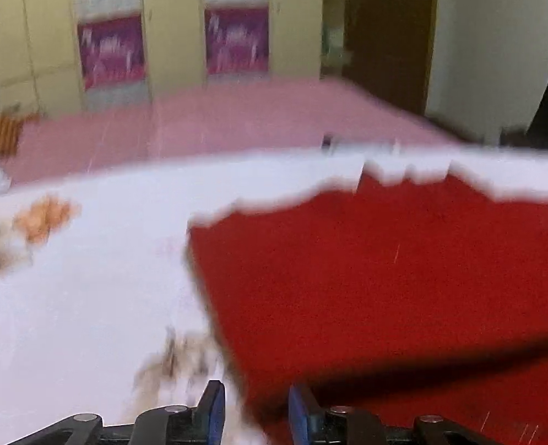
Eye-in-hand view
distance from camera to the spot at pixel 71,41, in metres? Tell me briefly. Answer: About 2.10 m from the camera.
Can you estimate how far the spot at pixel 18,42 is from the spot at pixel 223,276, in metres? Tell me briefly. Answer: Straight line: 2.51 m.
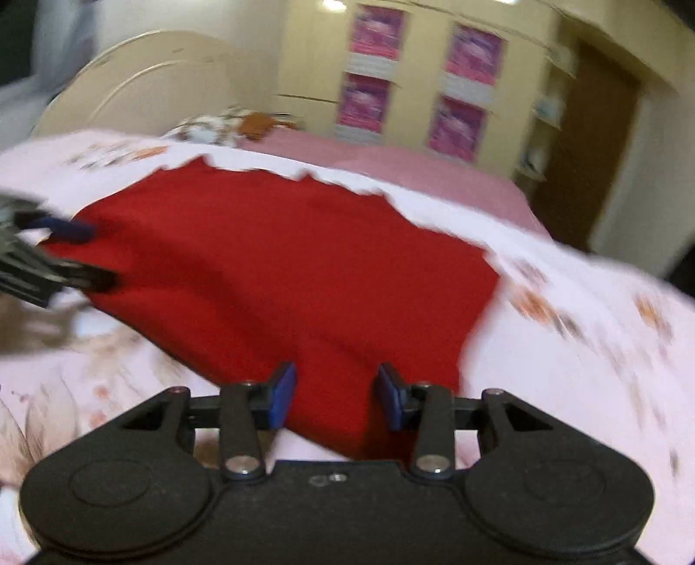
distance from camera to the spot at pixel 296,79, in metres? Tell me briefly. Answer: About 2.20 m from the camera.
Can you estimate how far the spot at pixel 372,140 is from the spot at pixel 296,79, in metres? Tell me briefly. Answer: Straight line: 0.84 m.
